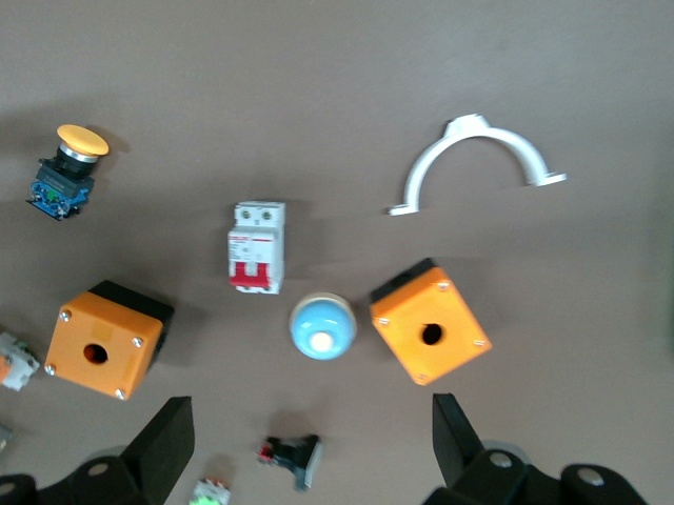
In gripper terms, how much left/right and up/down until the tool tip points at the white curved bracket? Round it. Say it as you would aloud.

right twelve centimetres, up fifteen centimetres

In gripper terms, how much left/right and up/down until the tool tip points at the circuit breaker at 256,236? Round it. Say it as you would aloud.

left five centimetres, up five centimetres

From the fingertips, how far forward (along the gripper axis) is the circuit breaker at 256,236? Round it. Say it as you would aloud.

seventeen centimetres

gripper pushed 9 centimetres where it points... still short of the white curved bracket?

yes

